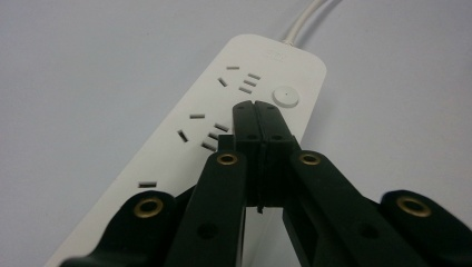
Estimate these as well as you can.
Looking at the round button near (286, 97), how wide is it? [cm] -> Close to 1.5 cm.
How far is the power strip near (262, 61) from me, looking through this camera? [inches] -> 6.1 in from the camera.
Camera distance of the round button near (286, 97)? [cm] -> I'd say 13.6 cm.
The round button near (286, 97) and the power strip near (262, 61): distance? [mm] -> Estimated: 34 mm.
